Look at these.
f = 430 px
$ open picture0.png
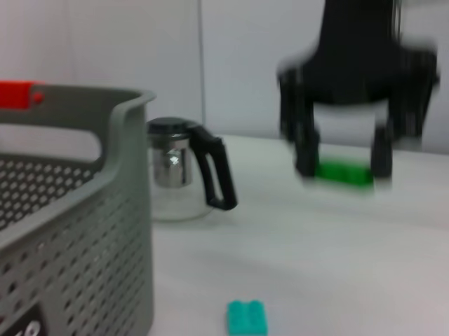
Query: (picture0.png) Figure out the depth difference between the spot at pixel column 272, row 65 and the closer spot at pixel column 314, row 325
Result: It's 494 mm deeper.
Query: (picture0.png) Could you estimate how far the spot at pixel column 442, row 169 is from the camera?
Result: I'd say 707 mm.
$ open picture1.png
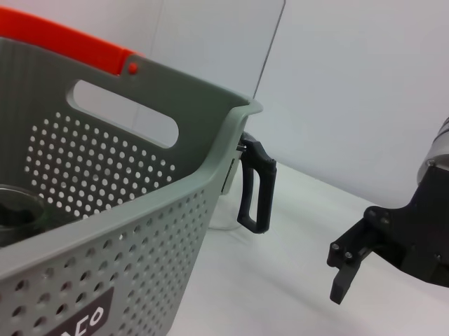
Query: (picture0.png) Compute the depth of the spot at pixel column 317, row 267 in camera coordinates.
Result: 434 mm.
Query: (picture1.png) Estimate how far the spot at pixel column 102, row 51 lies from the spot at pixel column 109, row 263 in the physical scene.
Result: The distance is about 223 mm.
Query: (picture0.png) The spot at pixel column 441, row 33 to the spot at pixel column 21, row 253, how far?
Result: They're about 779 mm apart.
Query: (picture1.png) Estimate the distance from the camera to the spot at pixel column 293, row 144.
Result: Depth: 892 mm.
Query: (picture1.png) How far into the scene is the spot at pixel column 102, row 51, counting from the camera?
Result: Its depth is about 349 mm.
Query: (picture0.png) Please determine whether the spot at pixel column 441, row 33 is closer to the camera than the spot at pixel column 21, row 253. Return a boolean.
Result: false
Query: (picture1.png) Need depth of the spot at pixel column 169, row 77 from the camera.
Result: The spot at pixel column 169, row 77 sits about 330 mm away.
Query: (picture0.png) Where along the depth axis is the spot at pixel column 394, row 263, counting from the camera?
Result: The depth is 443 mm.
